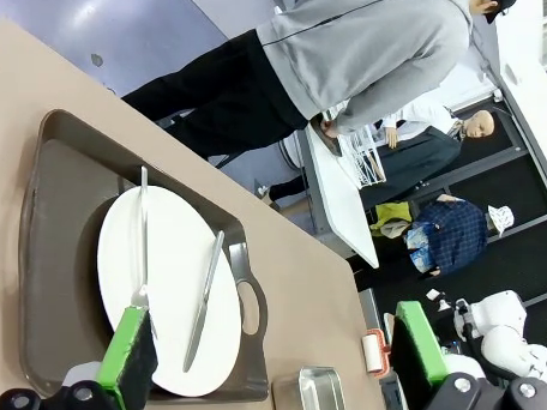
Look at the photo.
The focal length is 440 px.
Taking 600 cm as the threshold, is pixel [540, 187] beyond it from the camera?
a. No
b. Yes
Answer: a. No
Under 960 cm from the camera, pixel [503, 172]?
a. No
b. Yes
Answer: b. Yes
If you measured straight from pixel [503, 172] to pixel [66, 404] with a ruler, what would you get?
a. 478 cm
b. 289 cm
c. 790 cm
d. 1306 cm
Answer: a. 478 cm
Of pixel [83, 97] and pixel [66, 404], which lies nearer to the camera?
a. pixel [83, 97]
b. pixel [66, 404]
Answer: b. pixel [66, 404]
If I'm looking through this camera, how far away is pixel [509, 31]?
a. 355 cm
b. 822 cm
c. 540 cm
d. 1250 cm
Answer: a. 355 cm
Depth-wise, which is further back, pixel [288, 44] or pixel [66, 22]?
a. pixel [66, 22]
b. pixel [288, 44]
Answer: a. pixel [66, 22]
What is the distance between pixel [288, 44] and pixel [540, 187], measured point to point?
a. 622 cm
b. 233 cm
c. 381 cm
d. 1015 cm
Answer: c. 381 cm
